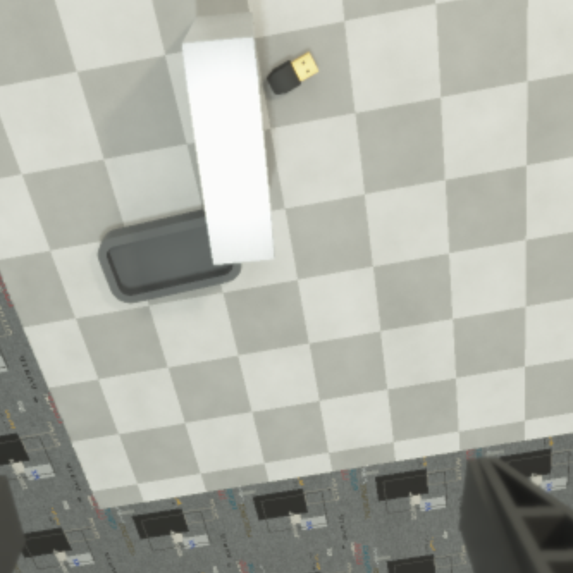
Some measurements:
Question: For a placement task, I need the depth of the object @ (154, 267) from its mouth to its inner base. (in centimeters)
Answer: Approx. 1.0 cm

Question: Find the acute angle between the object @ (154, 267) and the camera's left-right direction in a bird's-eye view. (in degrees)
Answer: Approx. 12 deg

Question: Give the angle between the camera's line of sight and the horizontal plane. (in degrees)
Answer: Approx. 63 deg

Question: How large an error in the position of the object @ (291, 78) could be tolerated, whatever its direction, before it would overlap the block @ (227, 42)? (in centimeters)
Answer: Approx. 0.5 cm

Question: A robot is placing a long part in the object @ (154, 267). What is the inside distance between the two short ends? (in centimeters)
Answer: Approx. 7.9 cm

